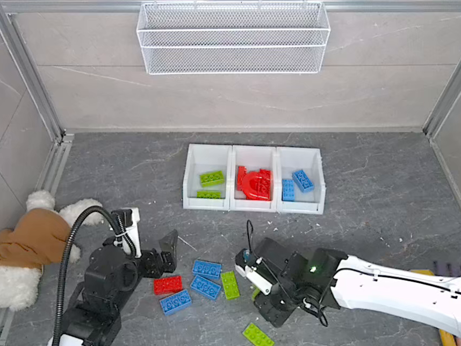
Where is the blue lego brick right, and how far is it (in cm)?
(288, 188), 107.3 cm
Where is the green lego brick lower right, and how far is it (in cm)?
(208, 179), 108.6 cm
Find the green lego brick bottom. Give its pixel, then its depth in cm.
(259, 339), 83.2 cm
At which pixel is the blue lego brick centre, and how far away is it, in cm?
(202, 286), 89.9 cm
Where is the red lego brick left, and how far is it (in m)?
(162, 285), 0.894 m
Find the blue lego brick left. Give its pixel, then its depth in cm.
(170, 305), 87.2 cm
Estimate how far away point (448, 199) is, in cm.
107.9
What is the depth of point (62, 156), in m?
1.20
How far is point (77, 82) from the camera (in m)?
1.12
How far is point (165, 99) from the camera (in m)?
1.19
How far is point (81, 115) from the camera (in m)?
1.22
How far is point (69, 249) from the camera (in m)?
0.57
